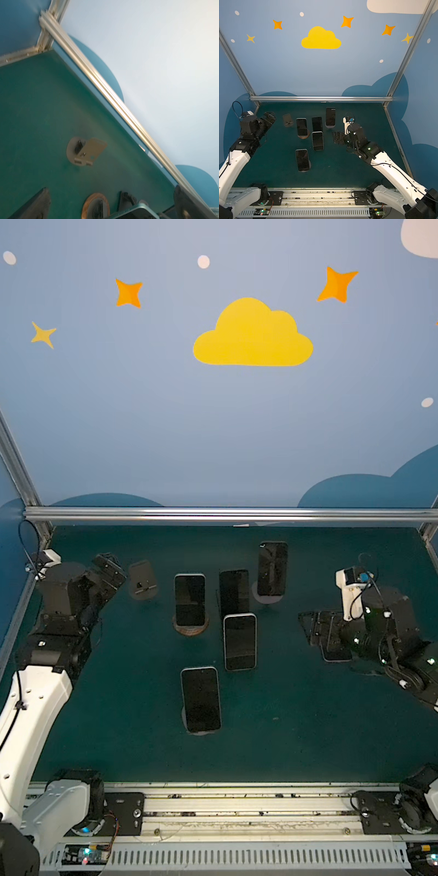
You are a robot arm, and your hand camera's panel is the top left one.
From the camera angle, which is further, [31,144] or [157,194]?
[157,194]

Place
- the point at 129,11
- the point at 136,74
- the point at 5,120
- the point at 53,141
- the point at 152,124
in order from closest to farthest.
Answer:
the point at 5,120
the point at 53,141
the point at 129,11
the point at 136,74
the point at 152,124

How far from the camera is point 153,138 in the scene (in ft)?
1.81

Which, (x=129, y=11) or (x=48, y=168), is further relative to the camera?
(x=129, y=11)

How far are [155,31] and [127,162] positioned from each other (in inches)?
17.06

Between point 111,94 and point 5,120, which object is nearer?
point 5,120

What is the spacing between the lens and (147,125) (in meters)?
0.53

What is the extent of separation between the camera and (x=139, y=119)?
53.0 cm

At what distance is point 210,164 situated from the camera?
1.693 ft

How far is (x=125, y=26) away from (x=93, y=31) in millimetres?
106

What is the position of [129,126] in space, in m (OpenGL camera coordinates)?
(0.089, -0.075, -0.553)

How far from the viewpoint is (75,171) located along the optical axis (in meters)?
0.34

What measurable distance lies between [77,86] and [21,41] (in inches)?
8.06

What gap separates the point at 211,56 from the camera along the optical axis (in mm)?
343

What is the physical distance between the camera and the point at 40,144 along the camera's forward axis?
0.31m

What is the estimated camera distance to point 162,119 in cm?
49.1

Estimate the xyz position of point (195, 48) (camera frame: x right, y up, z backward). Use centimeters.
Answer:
(23.6, 15.5, -34.7)

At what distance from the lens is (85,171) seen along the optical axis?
1.157 ft

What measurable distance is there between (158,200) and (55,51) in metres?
0.73

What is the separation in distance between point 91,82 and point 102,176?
1.093 feet

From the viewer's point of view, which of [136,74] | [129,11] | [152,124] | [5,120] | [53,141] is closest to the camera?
[5,120]

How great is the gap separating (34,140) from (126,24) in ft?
1.28

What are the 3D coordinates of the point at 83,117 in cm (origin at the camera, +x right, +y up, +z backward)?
(-9.4, -2.9, -43.8)
